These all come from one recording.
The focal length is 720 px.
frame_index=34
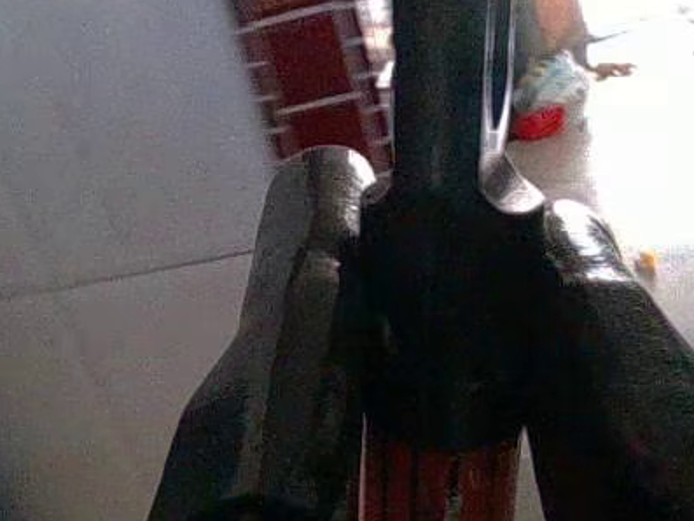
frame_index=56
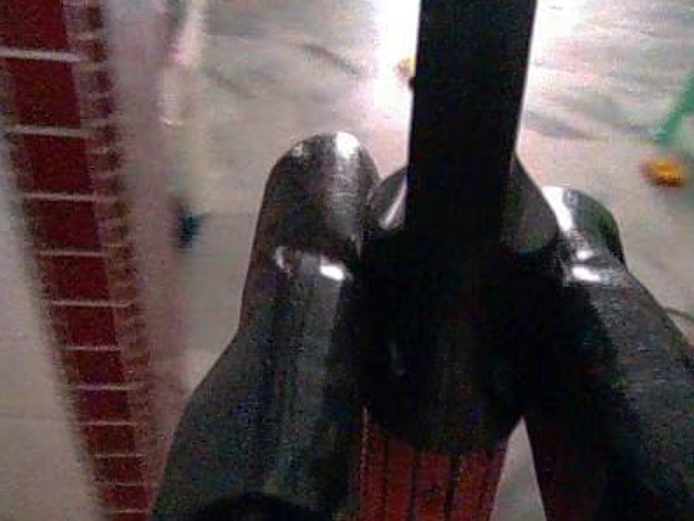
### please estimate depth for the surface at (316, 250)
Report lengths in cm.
8cm

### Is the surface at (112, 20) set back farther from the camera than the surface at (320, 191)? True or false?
True

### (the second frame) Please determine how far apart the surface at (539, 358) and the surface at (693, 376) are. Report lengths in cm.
2cm

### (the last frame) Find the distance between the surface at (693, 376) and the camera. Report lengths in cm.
6cm

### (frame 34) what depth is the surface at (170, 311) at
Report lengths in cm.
47cm

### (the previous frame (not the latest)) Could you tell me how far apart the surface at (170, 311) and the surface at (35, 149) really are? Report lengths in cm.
13cm

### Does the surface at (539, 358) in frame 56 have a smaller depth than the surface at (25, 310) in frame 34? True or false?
True

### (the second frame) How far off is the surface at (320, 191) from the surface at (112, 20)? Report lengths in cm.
37cm

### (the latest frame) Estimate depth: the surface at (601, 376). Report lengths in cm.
6cm

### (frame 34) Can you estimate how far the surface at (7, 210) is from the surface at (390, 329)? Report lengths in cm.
44cm

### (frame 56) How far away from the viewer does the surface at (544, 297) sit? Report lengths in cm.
8cm

